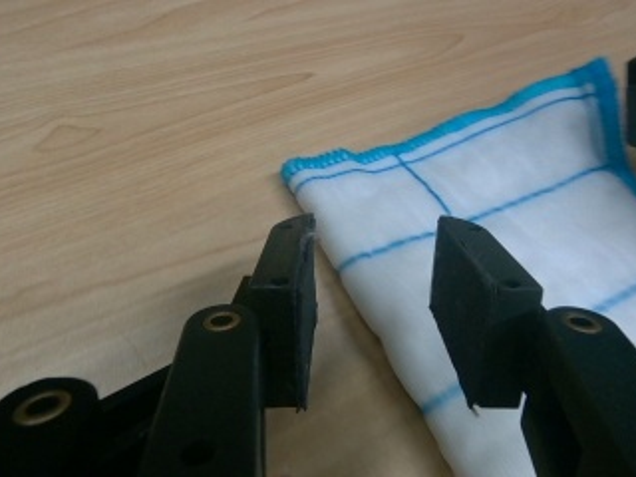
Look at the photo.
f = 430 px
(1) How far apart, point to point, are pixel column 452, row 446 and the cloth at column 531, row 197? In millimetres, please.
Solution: 103 millimetres
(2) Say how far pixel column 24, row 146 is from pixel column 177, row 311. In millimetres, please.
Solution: 82 millimetres
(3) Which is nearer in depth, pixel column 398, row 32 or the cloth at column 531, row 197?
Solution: The cloth at column 531, row 197
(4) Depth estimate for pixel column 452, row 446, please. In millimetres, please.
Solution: 114 millimetres
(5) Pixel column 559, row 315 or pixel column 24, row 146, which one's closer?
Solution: Pixel column 559, row 315
